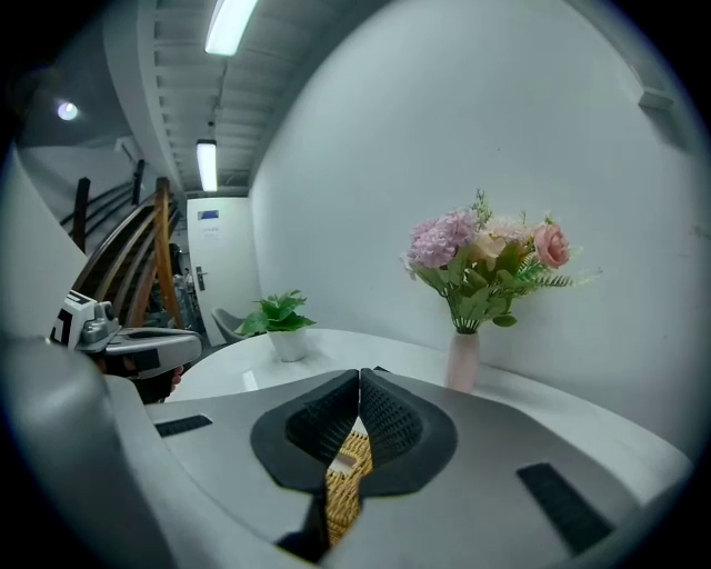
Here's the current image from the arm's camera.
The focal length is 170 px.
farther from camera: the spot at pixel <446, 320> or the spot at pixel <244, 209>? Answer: the spot at pixel <244, 209>
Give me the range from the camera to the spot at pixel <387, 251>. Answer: 474 mm
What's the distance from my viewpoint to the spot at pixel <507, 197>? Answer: 231 mm
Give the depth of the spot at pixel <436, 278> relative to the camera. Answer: 227 mm
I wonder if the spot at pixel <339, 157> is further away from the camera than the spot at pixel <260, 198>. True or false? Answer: false
